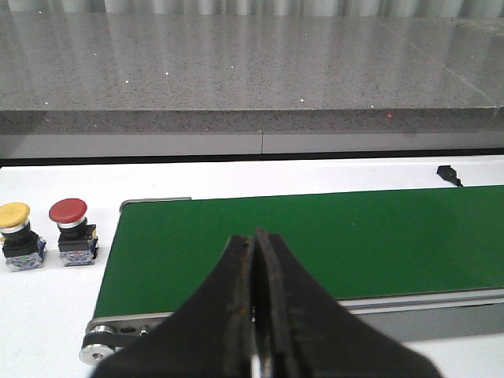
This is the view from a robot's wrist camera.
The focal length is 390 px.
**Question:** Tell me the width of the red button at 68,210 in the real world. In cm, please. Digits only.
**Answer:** 3.7

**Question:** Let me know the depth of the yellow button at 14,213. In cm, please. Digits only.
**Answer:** 41.5

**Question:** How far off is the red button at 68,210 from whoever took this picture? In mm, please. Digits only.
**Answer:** 422

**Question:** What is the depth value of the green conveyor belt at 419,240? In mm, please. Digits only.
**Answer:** 401

